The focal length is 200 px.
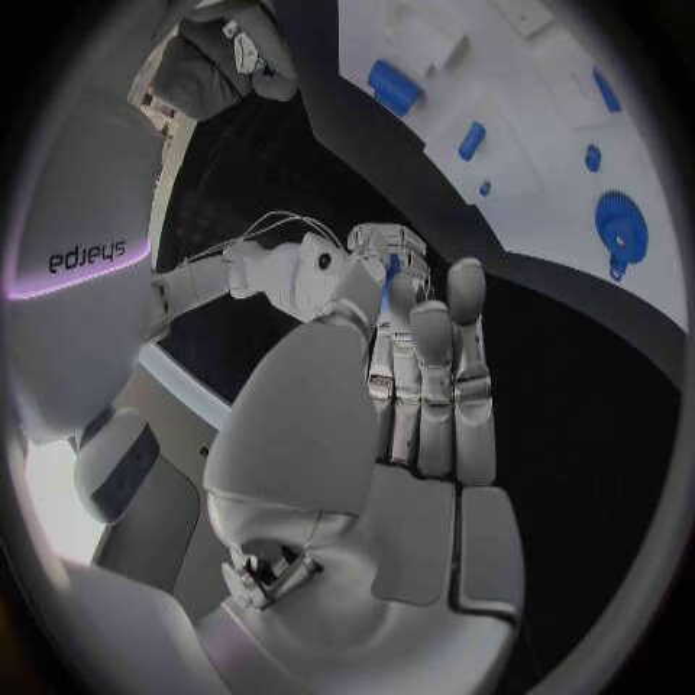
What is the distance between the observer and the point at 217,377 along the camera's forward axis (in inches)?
57.66

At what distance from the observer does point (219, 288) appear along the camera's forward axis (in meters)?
0.389

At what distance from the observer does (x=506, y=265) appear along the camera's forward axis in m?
0.365

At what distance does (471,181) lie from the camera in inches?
8.46

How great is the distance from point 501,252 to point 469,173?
0.716 ft

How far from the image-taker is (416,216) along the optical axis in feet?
1.916

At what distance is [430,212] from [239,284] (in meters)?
0.522

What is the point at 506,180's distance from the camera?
159 mm

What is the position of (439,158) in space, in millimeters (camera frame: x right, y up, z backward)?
(135, 235, -228)

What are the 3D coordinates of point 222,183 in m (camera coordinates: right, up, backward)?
(-0.985, 1.014, -1.093)

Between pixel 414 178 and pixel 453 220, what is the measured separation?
130 millimetres

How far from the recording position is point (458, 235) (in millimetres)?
461

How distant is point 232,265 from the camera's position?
391 millimetres

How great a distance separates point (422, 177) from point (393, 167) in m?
0.091

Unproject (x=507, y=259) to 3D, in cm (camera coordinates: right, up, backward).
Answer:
(35.0, 16.2, -34.0)

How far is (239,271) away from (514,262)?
24.05 inches

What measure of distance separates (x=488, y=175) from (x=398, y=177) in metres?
0.313

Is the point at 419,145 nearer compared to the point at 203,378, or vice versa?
the point at 419,145

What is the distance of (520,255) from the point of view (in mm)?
279
